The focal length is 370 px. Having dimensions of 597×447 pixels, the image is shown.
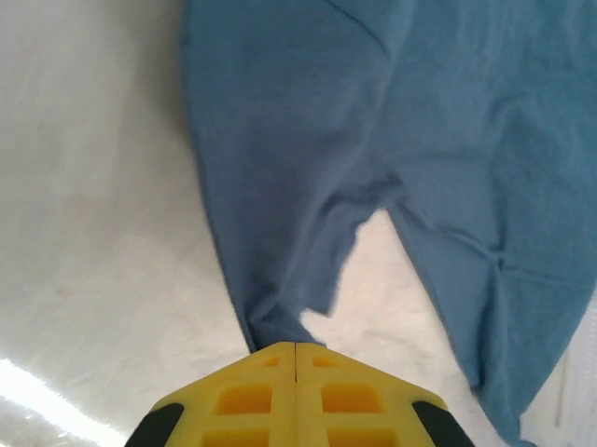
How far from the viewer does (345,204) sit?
230 millimetres

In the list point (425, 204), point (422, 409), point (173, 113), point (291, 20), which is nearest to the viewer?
point (422, 409)

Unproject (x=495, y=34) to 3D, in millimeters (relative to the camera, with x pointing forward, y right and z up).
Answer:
(272, 152, 143)

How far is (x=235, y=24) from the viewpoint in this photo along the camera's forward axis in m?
0.171

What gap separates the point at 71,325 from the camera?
154mm

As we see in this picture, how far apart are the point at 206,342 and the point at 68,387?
64 millimetres

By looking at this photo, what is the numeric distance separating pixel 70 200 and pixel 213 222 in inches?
2.47

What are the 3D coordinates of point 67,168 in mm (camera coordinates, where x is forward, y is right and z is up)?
(144, -90, 23)

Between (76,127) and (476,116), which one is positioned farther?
(476,116)

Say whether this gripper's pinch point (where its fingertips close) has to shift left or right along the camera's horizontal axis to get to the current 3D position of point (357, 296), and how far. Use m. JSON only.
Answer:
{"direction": "right", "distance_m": 0.045}

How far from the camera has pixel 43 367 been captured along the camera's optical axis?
0.151 meters

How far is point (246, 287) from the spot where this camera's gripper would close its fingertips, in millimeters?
107

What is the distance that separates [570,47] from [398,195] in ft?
0.717

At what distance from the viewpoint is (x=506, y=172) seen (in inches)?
12.33

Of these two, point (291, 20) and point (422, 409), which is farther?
point (291, 20)

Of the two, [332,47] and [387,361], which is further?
[387,361]

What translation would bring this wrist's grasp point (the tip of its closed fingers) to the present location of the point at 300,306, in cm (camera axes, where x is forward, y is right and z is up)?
(13.4, 0.4, -1.6)

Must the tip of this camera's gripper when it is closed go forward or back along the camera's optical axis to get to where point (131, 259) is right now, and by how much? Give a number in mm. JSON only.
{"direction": "forward", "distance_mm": 72}

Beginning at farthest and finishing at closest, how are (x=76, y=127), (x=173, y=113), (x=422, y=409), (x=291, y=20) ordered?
(x=291, y=20), (x=173, y=113), (x=76, y=127), (x=422, y=409)

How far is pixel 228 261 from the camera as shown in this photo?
0.624 ft

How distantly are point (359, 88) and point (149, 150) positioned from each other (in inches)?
5.01

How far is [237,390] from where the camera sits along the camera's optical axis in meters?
0.071

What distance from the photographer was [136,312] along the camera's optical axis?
170 mm

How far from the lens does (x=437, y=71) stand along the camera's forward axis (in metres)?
0.252

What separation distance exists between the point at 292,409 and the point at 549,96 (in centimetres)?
36.7

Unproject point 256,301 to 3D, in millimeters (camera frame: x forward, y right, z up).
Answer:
(197, -20, -41)
